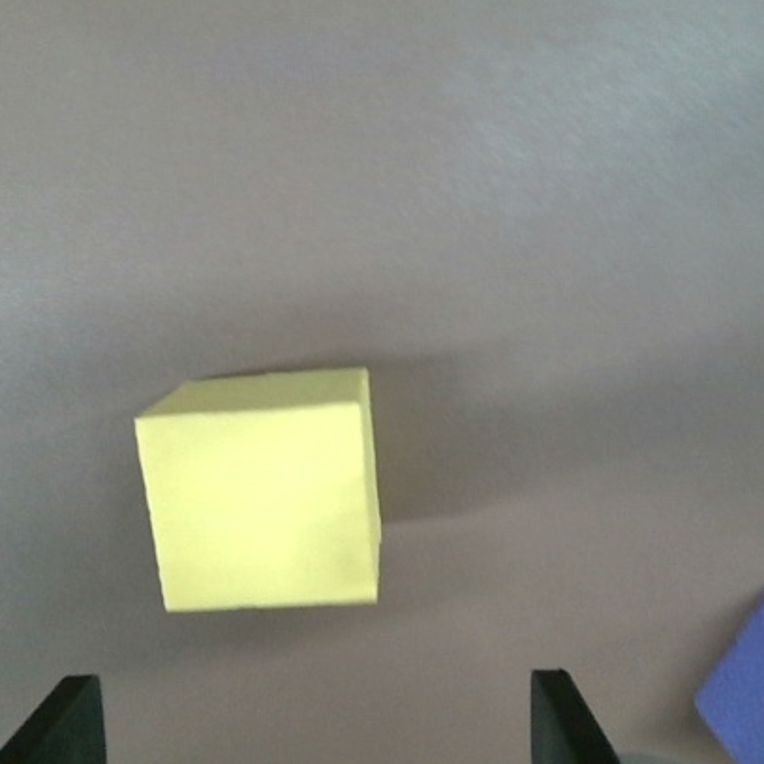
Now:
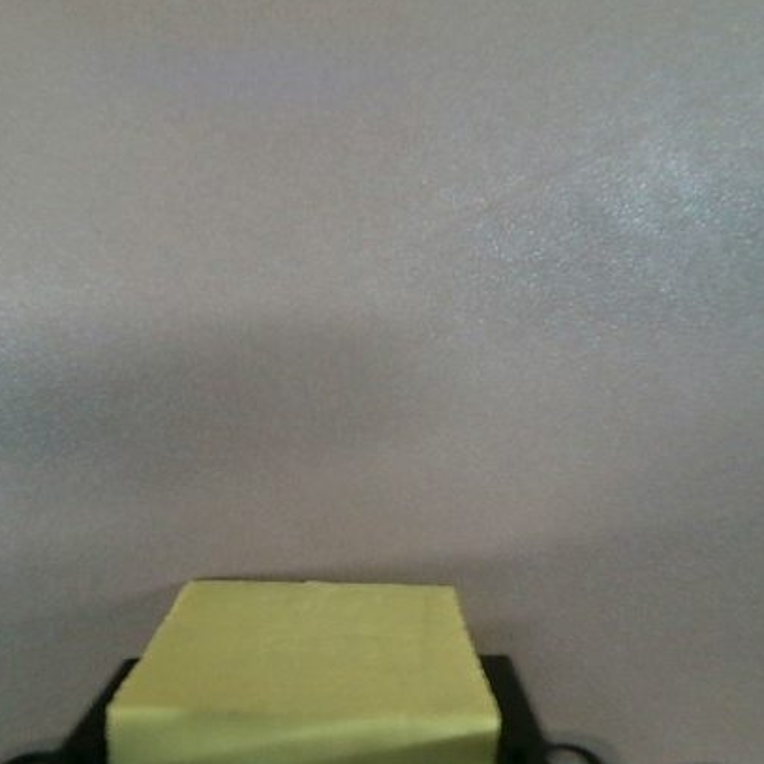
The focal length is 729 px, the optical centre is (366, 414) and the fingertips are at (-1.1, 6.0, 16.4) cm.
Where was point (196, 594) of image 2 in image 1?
[191, 385]
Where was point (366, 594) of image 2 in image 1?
[304, 374]
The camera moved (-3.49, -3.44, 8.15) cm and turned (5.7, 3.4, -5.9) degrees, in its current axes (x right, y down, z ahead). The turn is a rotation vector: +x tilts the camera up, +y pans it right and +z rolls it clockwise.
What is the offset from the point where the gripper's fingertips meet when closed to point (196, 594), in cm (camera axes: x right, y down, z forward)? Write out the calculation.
Same point in image 1: (191, 385)
Lens distortion: small
Without the rotation = (191, 385) rotated by (-5.7, -3.4, 5.9) degrees = (145, 437)
Disparity in y = 437 − 594 = -157 px
Pixels from centre = 437 − 414 = 23 px
Depth = (focal length × move down − pixels from centre × move ahead) ÷ disparity = (729 × (-3.44) − 23 × 8.15) ÷ (-157) = (-2507.76 − 187.45) ÷ (-157) = -2695.21 ÷ (-157) = 17.2 cm
Right of the camera = (x − centre x) × depth ÷ focal length = (196 − 366) × 17.2 ÷ 729 = -4.0 cm
Down from the camera = (y − centre y) × depth ÷ focal length = (594 − 414) × 17.2 ÷ 729 = 4.2 cm
From the fingertips = (right, down, depth) − fingertips = (-4.0, 4.2, 17.2) − (-1.1, 6.0, 16.4) = (-2.9, -1.8, 0.8) cm
Between the fingers? maybe
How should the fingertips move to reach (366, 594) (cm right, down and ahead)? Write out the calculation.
Same point in image 1: (304, 374)
Lens distortion: small
Without the rotation = (304, 374) rotated by (-5.7, -3.4, 5.9) degrees = (261, 438)
Disparity in y = 438 − 594 = -156 px
Pixels from centre = 438 − 414 = 24 px
Depth = (focal length × move down − pixels from centre × move ahead) ÷ disparity = (729 × (-3.44) − 24 × 8.15) ÷ (-156) = (-2507.76 − 195.6) ÷ (-156) = -2703.36 ÷ (-156) = 17.3 cm
Right of the camera = (x − centre x) × depth ÷ focal length = (366 − 366) × 17.3 ÷ 729 = 0.0 cm
Down from the camera = (y − centre y) × depth ÷ focal length = (594 − 414) × 17.3 ÷ 729 = 4.3 cm
From the fingertips = (right, down, depth) − fingertips = (0.0, 4.3, 17.3) − (-1.1, 6.0, 16.4) = (1.1, -1.7, 0.9) cm
Between the fingers? maybe
